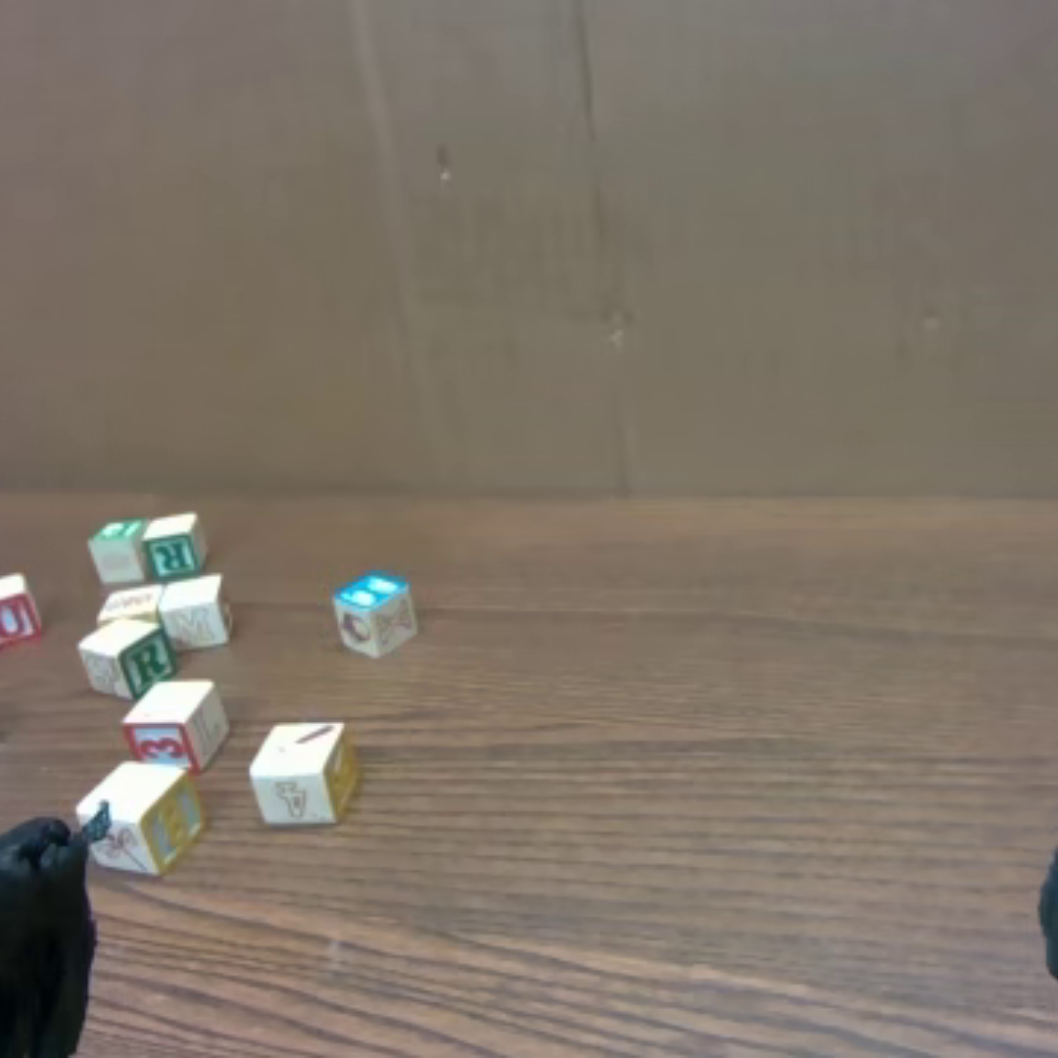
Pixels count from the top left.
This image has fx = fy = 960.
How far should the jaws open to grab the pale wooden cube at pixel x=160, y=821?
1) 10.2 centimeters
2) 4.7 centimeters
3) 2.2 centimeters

2

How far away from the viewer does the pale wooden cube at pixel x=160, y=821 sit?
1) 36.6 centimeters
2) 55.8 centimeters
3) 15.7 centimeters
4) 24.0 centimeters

1

